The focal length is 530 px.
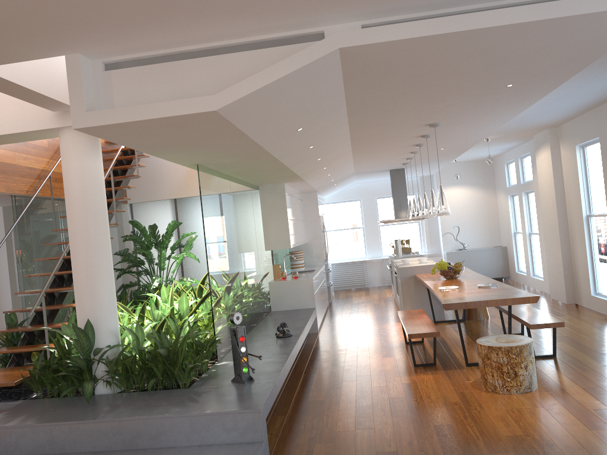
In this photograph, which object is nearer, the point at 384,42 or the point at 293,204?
the point at 384,42

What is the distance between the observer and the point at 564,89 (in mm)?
5442

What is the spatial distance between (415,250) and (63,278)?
28.7 feet

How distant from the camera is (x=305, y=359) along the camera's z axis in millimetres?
6235

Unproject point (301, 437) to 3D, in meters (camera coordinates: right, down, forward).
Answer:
(-0.02, 1.56, 3.91)

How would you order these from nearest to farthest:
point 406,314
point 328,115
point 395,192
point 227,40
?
1. point 227,40
2. point 328,115
3. point 406,314
4. point 395,192

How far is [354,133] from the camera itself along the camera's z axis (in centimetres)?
573

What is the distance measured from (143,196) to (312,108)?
215 inches

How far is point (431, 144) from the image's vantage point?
7236mm

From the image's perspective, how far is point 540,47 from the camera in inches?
130

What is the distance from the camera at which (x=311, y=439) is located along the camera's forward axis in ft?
12.6

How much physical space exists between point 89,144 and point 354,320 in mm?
5369

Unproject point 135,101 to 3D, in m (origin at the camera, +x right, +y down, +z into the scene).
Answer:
(-1.03, -0.77, 3.21)

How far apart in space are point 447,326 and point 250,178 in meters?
3.38

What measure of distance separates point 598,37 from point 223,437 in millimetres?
3511

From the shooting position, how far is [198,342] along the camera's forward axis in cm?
488

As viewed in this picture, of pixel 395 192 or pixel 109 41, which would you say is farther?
pixel 395 192

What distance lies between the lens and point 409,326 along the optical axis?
18.5 feet

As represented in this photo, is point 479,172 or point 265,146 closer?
point 265,146

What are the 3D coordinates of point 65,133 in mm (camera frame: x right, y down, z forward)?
(-1958, -773, 4324)

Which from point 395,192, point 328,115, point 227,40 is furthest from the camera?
point 395,192

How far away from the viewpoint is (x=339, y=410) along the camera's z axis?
439 centimetres

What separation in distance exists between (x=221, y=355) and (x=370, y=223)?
8.16 metres
